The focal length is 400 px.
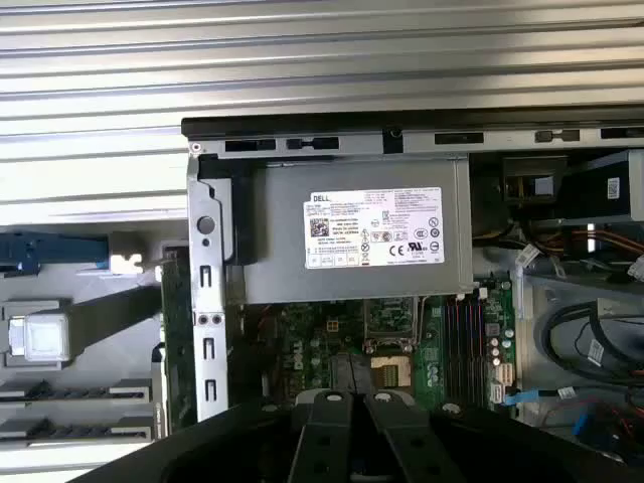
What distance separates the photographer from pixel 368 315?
0.364m

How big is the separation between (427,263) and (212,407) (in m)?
0.139

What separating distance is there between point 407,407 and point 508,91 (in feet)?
1.186

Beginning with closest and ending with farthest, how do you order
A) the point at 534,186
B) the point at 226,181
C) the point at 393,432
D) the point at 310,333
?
the point at 393,432
the point at 226,181
the point at 534,186
the point at 310,333

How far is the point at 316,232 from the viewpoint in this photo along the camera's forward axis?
222 mm

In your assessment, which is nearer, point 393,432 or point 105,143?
point 393,432

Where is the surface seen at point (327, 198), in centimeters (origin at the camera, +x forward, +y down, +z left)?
(22.2, -2.6, -0.3)

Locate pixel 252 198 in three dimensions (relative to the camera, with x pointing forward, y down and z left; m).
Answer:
(0.220, -0.026, 0.039)

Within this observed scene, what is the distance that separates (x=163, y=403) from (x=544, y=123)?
31.6 cm

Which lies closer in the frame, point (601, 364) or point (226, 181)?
point (226, 181)

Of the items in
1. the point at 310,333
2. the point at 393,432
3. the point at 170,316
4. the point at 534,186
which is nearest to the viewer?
the point at 393,432

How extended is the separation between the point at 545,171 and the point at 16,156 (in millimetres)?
448

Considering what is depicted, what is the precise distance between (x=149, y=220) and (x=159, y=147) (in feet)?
0.231

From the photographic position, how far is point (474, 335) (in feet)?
1.189

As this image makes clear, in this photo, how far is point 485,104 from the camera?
1.228 ft

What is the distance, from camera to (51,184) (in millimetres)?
375

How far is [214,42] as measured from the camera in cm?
37.4

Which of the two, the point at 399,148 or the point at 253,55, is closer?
the point at 399,148

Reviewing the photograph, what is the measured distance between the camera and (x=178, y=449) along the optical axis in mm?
85

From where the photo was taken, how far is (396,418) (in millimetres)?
101

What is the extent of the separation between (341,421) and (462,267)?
0.149 m

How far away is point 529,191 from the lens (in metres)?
0.231

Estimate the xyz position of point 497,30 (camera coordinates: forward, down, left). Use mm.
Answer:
(373, -204, -166)
